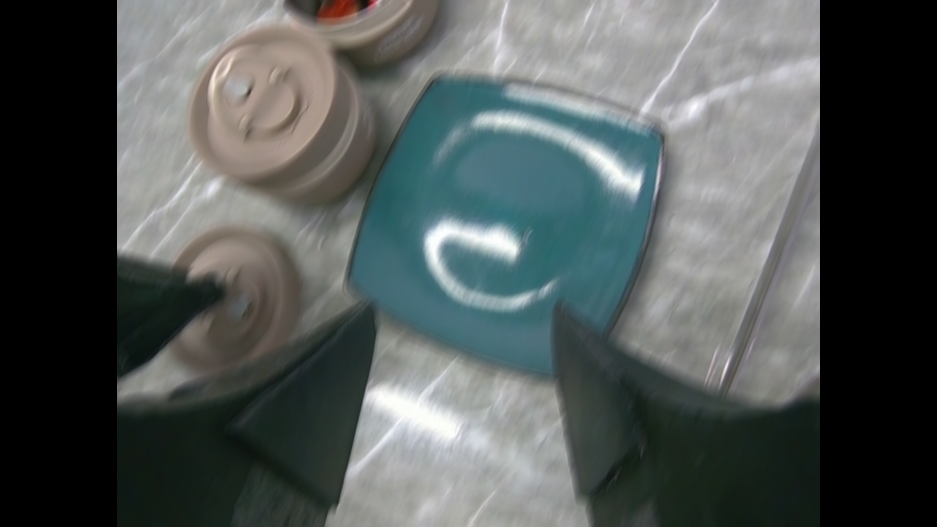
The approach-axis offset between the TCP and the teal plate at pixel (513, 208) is 13.0 centimetres.
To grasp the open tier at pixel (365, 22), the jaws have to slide left.
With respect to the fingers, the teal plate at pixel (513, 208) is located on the right.
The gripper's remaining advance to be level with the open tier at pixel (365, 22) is 23.7 centimetres.
